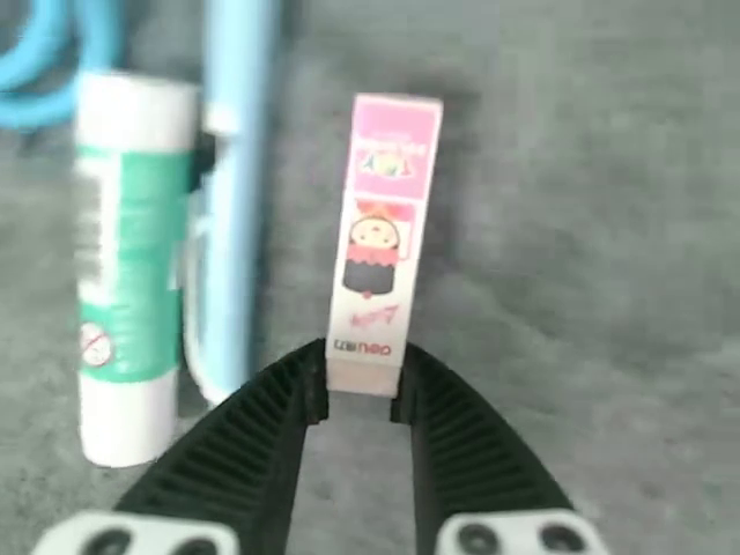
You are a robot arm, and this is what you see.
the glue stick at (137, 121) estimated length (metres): 0.084
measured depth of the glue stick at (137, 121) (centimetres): 9.7
